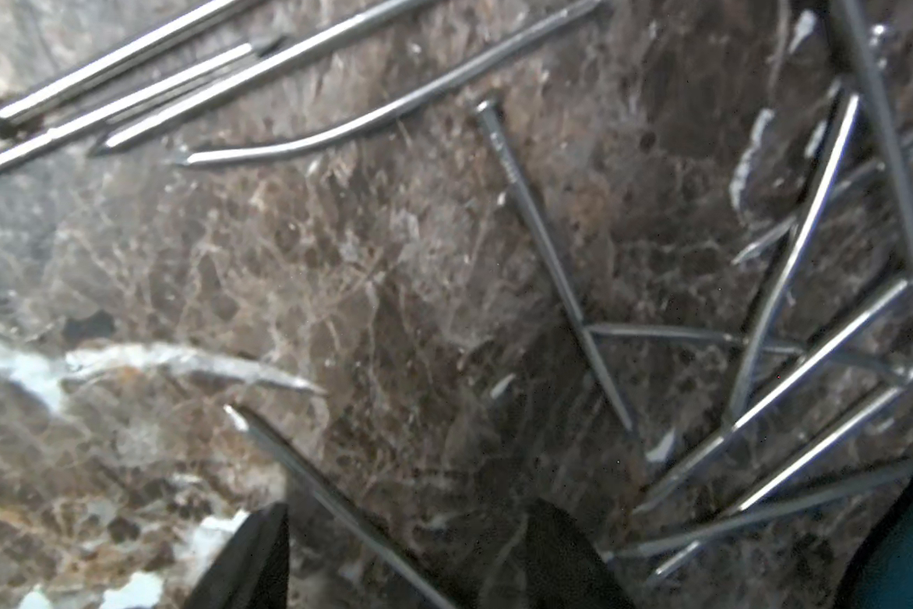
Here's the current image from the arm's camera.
(1) Looking at this frame, how far are the fingertips from the single nail near (357, 521)?
Solution: about 0.016 metres
